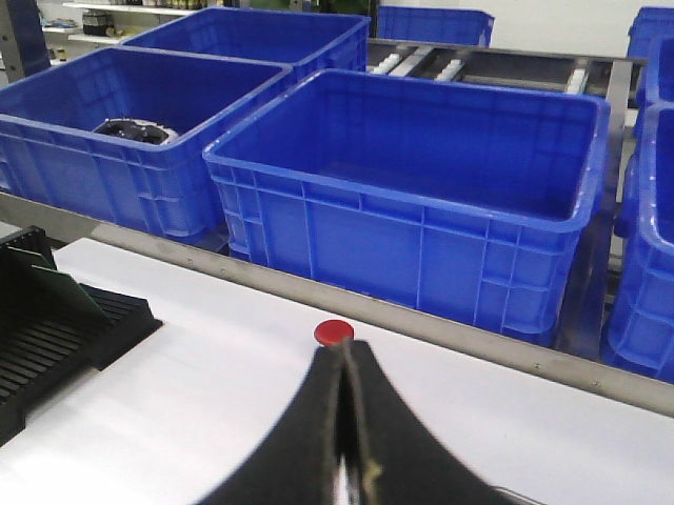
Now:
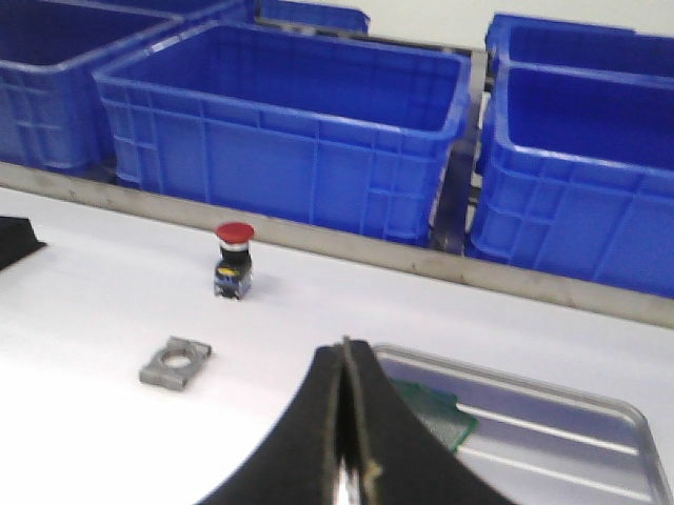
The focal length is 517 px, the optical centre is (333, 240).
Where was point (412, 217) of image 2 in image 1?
[535, 310]
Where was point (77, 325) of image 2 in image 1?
[181, 427]
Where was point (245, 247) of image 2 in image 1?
hidden
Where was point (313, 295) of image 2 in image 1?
[418, 396]
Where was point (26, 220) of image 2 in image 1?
[145, 301]
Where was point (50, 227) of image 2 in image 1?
[167, 301]
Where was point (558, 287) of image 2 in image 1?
out of view
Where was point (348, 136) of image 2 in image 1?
[458, 224]
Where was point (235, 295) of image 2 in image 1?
hidden
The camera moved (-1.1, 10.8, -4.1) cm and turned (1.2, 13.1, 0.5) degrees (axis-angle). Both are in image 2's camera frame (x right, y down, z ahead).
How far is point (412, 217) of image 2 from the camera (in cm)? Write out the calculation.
Match in image 1: (535, 310)
Lens distortion: small
Corrected for the turn = (535, 310) rotated by (-1.2, -13.1, -0.5) degrees = (409, 315)
Disparity in y = 315 − 217 = 98 px
Pixels from centre = 315 − 240 = 75 px
Depth = (focal length × move down − pixels from centre × move ahead) / disparity = (517 × 10.8 − 75 × (-4.1)) / 98 = (5583.6 − (-307.5)) / 98 = 5891.1 / 98 = 60.1 cm
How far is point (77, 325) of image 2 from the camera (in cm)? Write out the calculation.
Match in image 1: (181, 427)
Lens distortion: small
Corrected for the turn = (181, 427) rotated by (-1.2, -13.1, -0.5) degrees = (41, 461)
Disparity in y = 461 − 325 = 136 px
Pixels from centre = 461 − 240 = 221 px
Depth = (focal length × move down − pixels from centre × move ahead) / disparity = (517 × 10.8 − 221 × (-4.1)) / 136 = (5583.6 − (-906.1)) / 136 = 6489.7 / 136 = 47.7 cm
